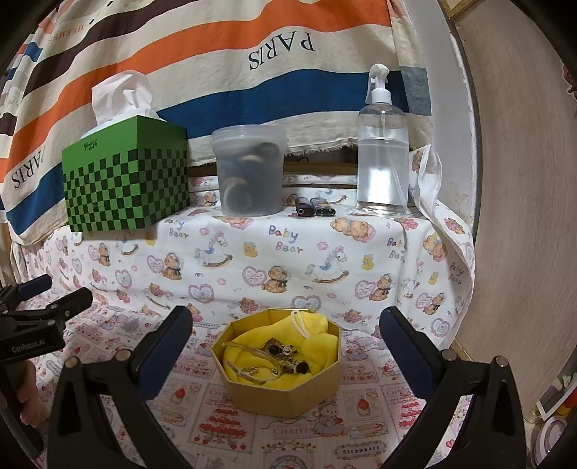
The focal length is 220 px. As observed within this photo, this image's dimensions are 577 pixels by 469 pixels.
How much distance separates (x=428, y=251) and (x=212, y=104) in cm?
36.2

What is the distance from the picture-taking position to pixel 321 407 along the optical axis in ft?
0.506

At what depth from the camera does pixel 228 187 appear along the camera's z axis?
245 mm

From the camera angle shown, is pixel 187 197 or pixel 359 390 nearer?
pixel 359 390

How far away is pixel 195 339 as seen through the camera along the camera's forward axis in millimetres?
241

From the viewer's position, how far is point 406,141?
22.5cm

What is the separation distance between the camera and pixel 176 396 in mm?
155

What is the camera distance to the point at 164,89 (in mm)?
250

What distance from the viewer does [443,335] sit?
25.3cm

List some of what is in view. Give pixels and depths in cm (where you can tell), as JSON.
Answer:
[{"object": "tan octagonal box", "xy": [285, 394], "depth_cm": 13.4}, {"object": "clear spray bottle", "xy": [382, 151]}, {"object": "wall", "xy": [512, 180]}, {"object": "lidded translucent tub", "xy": [249, 171], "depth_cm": 23.4}]

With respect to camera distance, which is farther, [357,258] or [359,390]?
[357,258]

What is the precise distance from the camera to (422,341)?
0.069 m

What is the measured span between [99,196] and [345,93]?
358 mm

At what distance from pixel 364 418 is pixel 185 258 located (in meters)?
0.258

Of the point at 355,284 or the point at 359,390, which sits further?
the point at 355,284

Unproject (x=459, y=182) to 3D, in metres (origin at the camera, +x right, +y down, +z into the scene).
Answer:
(0.246, -0.087, 0.236)

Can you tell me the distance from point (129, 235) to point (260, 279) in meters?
0.186

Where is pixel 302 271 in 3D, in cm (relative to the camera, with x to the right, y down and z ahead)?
(1.7, 3.1, 24.1)
